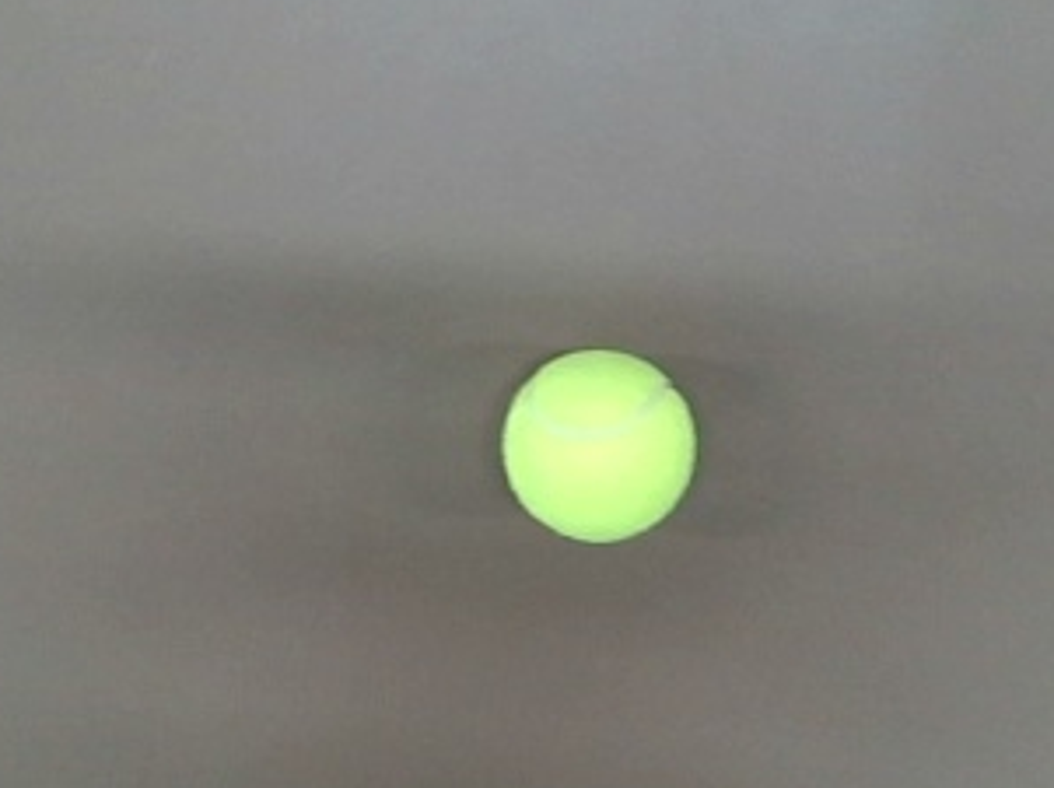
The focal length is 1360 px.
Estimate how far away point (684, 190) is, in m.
0.463
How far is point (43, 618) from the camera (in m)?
0.522
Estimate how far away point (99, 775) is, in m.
0.537
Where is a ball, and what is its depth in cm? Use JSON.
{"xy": [593, 443], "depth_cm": 43.2}
